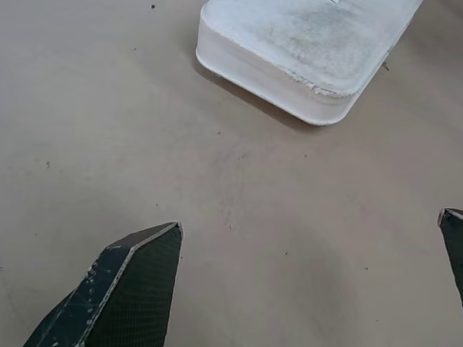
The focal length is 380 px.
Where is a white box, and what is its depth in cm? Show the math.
Position in the image: (310, 33)
Endpoints: (196, 53), (389, 53)
Size in the image = 389 - 196 = 193 px
True size ≈ 9.6 cm
Depth = focal length × true size / size in the image = 380 × 9.6 / 193 = 18.9 cm
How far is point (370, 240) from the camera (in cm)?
15.6
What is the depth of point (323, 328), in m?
0.131
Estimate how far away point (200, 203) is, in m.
0.144
